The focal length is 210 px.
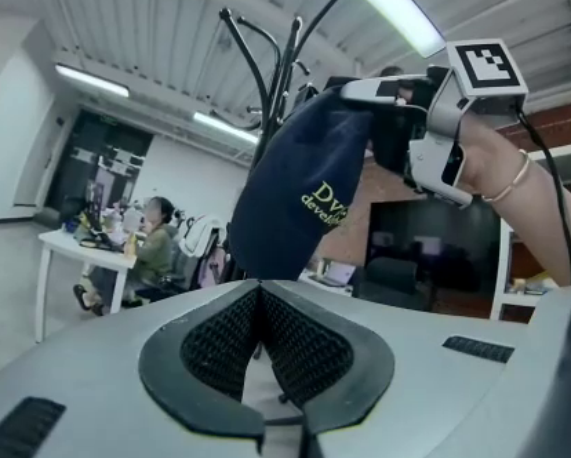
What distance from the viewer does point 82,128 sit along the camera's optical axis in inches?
99.56

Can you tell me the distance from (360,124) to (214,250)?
1.84 metres

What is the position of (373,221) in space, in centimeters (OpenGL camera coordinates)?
(90.6, 5.7, -214.7)

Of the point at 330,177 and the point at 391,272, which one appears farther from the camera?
the point at 391,272

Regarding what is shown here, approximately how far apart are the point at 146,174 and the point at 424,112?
4129mm

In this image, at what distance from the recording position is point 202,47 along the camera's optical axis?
152.6 centimetres

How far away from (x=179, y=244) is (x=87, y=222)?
2.903ft

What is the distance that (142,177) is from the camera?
10.458 ft

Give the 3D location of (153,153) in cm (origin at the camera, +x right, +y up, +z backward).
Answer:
(-242.8, 131.4, -318.9)

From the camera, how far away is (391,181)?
95.59 inches

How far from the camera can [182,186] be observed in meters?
3.60

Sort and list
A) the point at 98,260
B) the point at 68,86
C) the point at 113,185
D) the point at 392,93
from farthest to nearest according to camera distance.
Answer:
the point at 68,86, the point at 113,185, the point at 98,260, the point at 392,93

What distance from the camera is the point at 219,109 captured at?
9.067ft

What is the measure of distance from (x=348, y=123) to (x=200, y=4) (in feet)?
6.78

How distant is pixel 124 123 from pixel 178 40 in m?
2.47

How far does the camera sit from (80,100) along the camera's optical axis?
2208mm

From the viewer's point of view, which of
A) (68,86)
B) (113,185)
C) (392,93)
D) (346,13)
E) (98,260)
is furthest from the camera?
(68,86)

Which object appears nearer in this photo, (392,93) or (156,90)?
(392,93)

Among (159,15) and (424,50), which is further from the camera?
(159,15)

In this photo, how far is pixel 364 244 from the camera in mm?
2614

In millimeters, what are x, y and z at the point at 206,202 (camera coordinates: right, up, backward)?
(-1559, 497, -3900)

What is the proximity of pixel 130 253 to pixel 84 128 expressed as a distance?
12.337ft

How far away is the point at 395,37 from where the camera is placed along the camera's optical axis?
1191 millimetres
